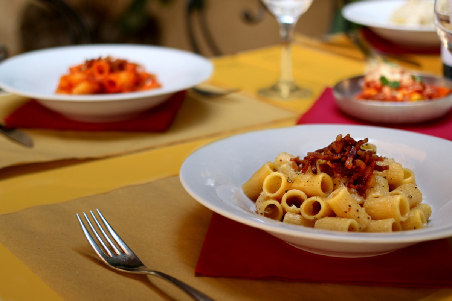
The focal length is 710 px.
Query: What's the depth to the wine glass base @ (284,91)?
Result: 930 millimetres
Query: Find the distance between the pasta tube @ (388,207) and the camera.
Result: 562 millimetres
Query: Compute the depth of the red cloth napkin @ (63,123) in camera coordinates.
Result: 809 millimetres
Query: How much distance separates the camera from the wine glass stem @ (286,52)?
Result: 944 millimetres
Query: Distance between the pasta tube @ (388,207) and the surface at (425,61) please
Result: 557 millimetres
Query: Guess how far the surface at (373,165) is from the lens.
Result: 584 millimetres
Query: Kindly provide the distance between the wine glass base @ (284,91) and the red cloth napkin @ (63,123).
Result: 294 millimetres
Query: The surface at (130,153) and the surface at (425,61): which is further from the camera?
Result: The surface at (425,61)
